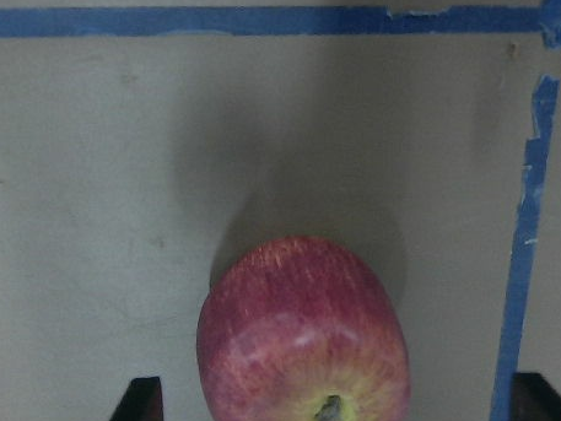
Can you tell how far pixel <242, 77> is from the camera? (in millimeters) 206 mm
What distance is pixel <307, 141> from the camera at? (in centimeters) 21.6 cm
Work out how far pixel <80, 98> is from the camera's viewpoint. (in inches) 8.0 in
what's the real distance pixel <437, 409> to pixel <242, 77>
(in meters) 0.176 m
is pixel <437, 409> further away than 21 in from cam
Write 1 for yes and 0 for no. 0
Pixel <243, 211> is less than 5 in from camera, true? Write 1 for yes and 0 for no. 0
